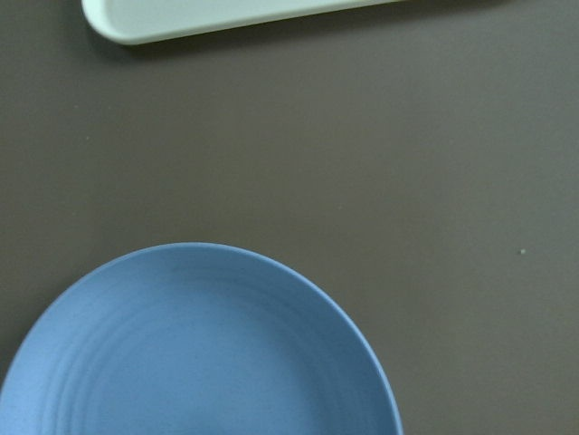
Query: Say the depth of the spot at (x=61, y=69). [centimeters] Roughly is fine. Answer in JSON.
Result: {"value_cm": 26}
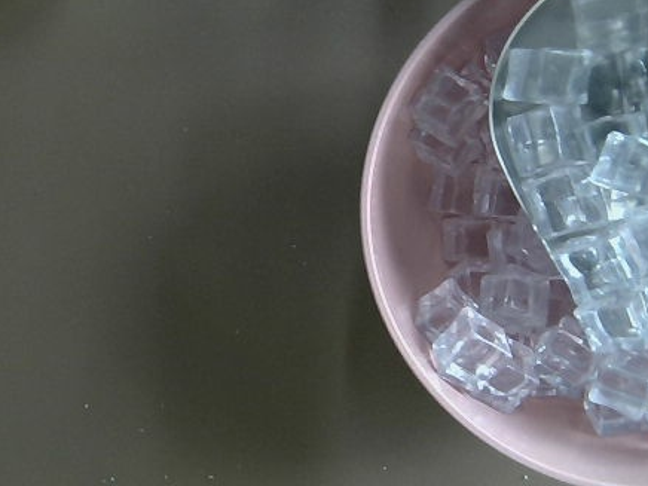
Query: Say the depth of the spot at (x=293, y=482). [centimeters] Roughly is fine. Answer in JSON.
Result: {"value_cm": 35}
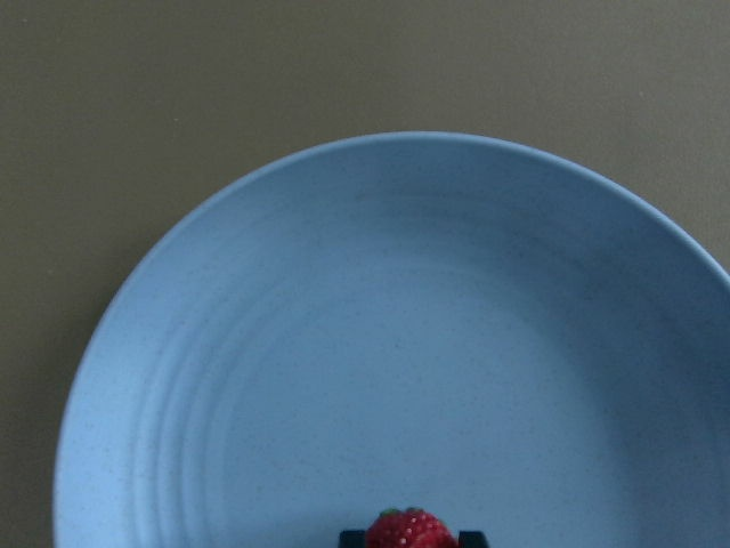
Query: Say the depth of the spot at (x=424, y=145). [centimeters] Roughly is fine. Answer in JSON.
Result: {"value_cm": 17}
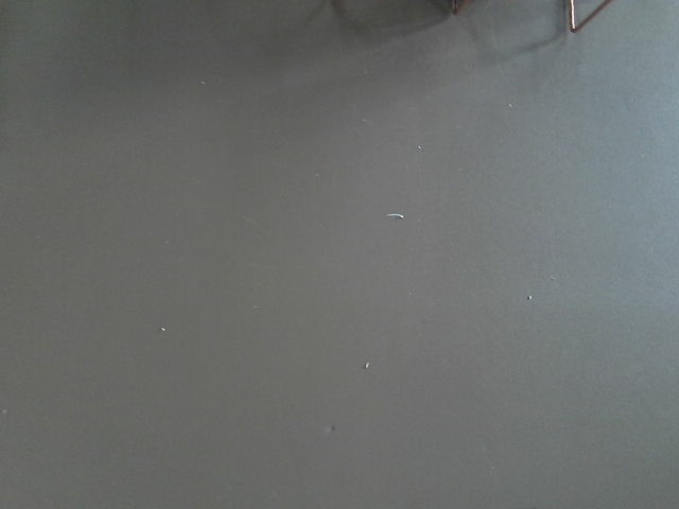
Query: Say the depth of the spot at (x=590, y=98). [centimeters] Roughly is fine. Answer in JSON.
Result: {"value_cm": 35}
